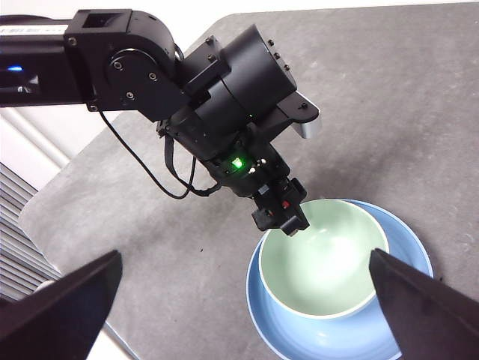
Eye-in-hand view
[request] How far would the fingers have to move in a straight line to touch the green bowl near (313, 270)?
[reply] approximately 30.1 centimeters
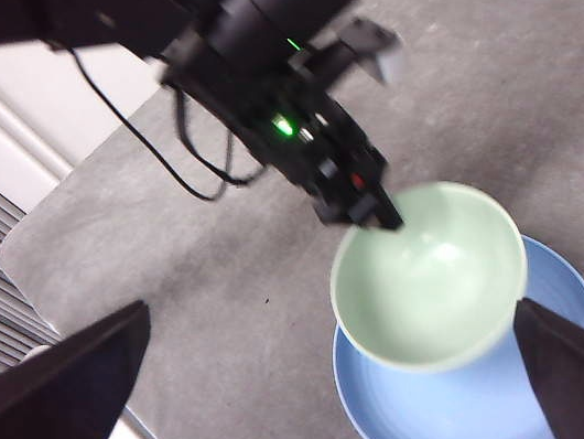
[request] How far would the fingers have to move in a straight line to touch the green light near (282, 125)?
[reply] approximately 18.1 centimeters
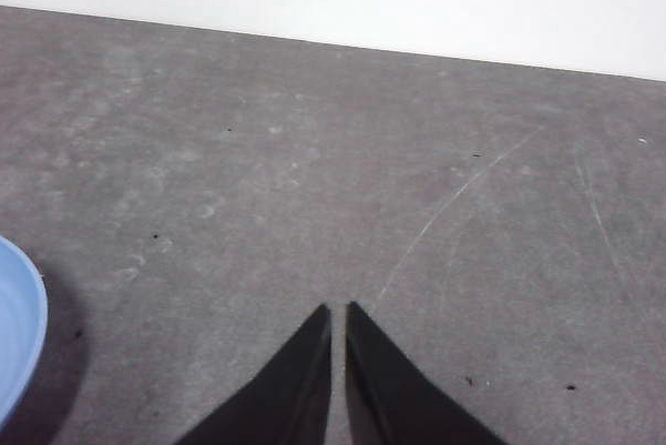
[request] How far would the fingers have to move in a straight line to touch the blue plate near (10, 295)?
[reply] approximately 21.0 centimeters
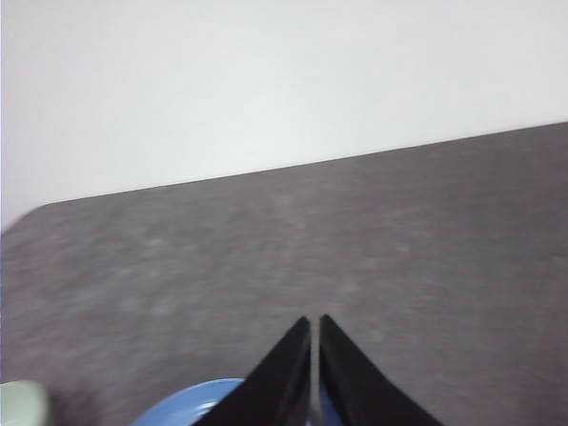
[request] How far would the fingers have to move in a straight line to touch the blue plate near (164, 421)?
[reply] approximately 35.2 centimeters
